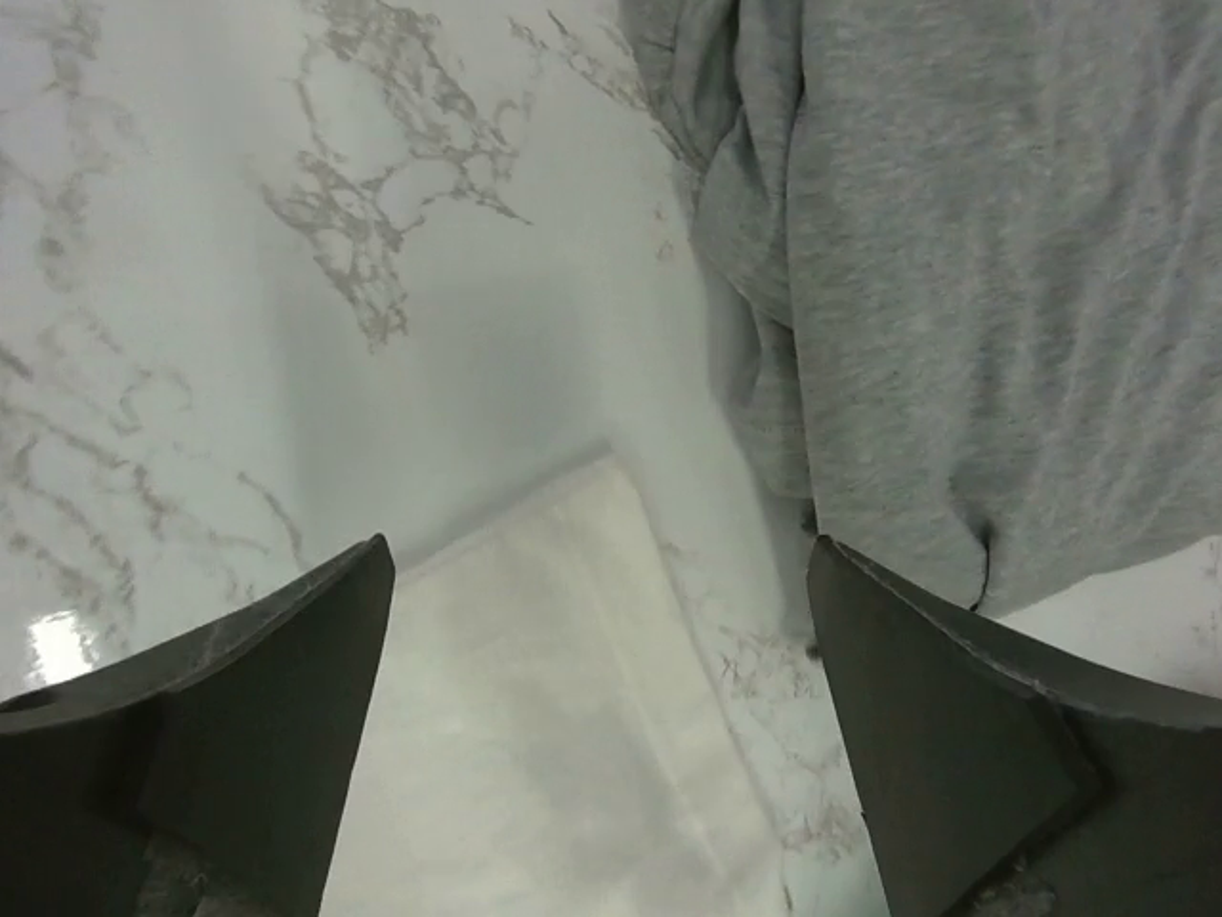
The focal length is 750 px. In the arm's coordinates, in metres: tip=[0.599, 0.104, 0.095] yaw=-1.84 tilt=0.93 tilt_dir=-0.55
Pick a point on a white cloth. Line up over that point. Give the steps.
White cloth: pixel (548, 768)
Spot straight below the gripper: (515, 535)
Offset right in the image ~ 0.011 m
Offset up in the image ~ -0.071 m
Image right, in the arm's axes = (cos(yaw), sin(yaw)) = (cos(-1.84), sin(-1.84)) = (-0.266, -0.964)
Image up, in the arm's axes = (-sin(yaw), cos(yaw)) = (0.964, -0.266)
Move = offset right * image right + offset up * image up = 0.011 * (-0.266, -0.964) + (-0.071) * (0.964, -0.266) = (-0.071, 0.008) m
Goal = tip + move = (0.599, 0.104) + (-0.071, 0.008) = (0.528, 0.112) m
Distance to move = sqrt((-0.071)**2 + 0.008**2) = 0.071 m
Lined up before moving (within 0.02 m)? 0.071 >= 0.02, so no
